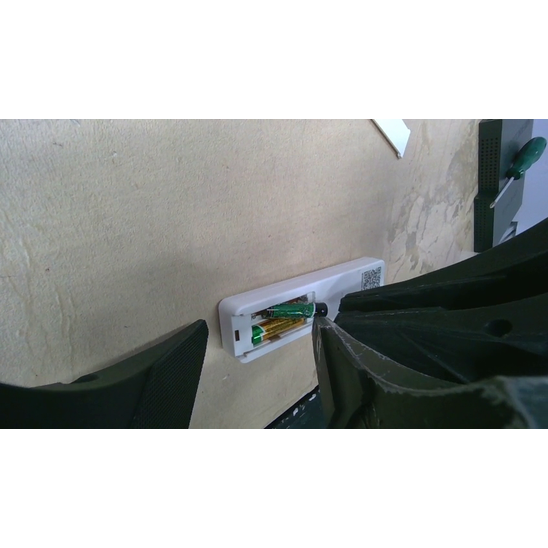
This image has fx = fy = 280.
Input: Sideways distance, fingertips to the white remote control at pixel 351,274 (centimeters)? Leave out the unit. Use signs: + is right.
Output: 6.3
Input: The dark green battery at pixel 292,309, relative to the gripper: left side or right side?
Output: right
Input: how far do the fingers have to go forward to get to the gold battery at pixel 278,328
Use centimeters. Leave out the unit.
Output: 1.0
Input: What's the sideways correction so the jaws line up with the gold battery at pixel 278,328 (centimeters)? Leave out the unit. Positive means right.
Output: 0.8
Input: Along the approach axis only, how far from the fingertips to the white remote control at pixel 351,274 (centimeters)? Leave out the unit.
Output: 5.8
